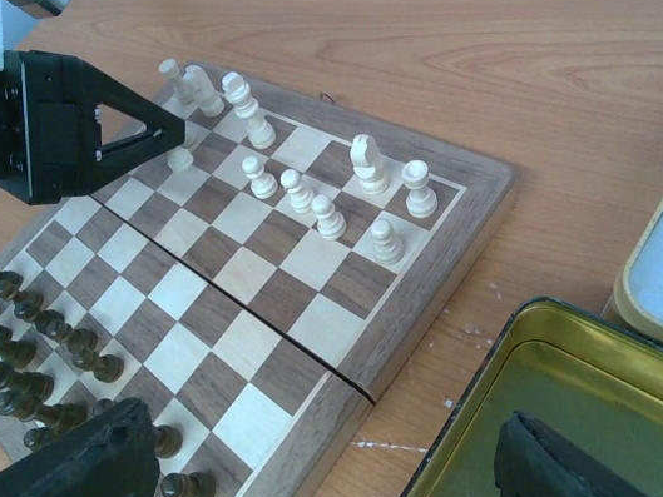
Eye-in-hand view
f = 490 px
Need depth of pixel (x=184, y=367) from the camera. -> Roughly 26.1 cm
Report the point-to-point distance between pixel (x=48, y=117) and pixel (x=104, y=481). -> Roughly 19.0 cm
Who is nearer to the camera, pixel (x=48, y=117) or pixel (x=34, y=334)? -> Pixel (x=48, y=117)
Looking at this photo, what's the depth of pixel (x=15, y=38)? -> Roughly 63.0 cm
